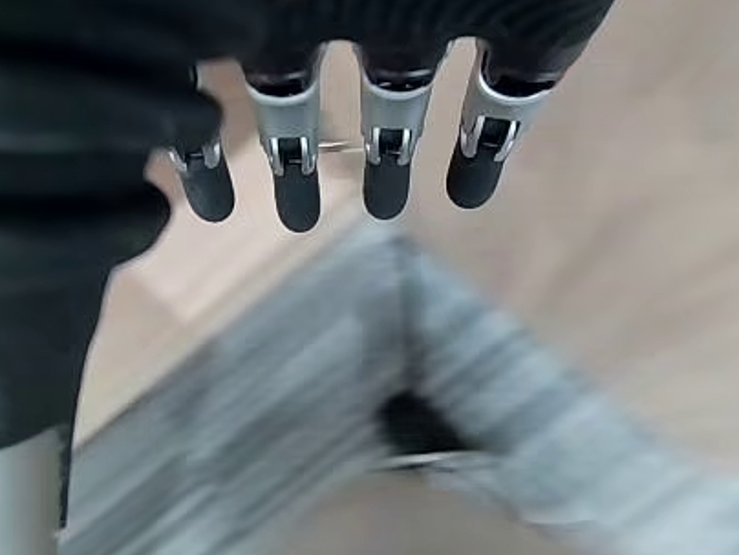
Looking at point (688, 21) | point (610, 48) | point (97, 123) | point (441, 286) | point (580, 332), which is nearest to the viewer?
point (97, 123)

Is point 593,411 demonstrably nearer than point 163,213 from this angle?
No

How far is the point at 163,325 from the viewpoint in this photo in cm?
59.8

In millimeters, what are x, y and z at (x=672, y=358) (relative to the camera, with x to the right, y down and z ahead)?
(204, 57, 427)

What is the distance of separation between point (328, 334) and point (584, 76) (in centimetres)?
44.6

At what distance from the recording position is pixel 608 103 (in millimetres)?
263

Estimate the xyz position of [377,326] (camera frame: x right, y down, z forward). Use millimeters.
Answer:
(9, 56, 658)

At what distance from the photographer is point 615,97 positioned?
0.257 meters

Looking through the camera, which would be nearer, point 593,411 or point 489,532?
point 489,532

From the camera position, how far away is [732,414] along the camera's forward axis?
431mm

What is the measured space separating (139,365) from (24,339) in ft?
1.908

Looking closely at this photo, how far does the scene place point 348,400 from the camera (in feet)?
2.104

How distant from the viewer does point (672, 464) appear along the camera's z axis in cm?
60.3

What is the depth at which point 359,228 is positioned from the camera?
0.668 m

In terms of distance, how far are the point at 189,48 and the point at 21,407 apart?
45 millimetres

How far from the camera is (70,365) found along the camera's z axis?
0.066 meters

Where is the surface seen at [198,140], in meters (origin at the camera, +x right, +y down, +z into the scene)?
(-0.022, -0.018, 0.074)

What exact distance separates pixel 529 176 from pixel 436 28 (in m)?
0.282

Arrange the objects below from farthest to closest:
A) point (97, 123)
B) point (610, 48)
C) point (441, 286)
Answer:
1. point (441, 286)
2. point (610, 48)
3. point (97, 123)

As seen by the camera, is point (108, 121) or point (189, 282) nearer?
point (108, 121)

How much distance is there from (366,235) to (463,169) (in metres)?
0.529

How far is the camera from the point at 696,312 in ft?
1.155

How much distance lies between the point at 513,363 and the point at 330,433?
0.692ft
